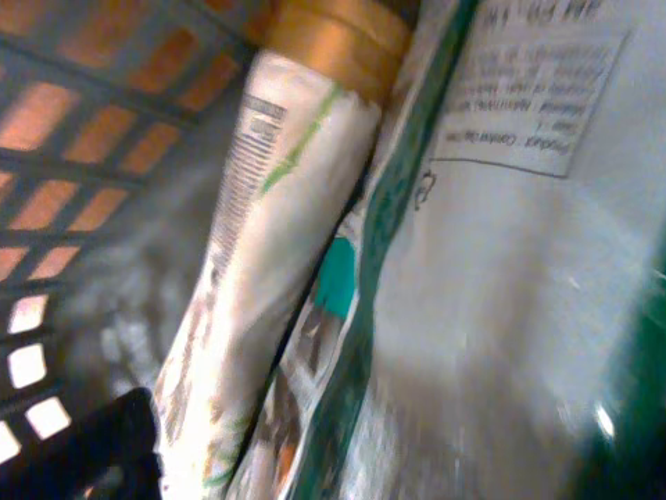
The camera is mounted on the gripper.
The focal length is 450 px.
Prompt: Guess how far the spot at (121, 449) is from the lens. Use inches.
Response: About 3.4 inches.

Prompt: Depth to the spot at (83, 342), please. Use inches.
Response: About 9.0 inches.

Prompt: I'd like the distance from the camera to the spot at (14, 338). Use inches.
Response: About 8.5 inches.

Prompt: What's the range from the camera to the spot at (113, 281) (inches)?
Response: About 8.6 inches.

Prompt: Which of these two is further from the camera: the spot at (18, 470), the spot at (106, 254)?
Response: The spot at (106, 254).

